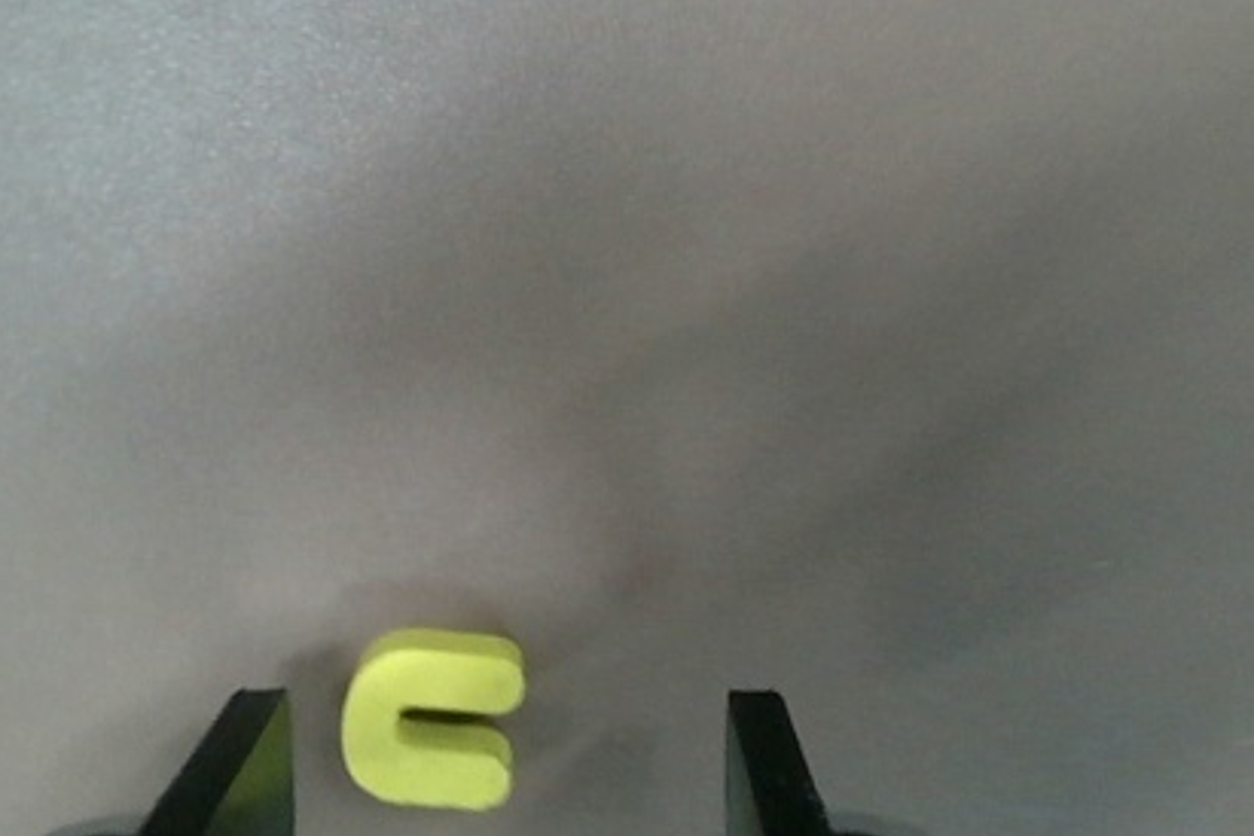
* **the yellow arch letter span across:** 2.3 cm
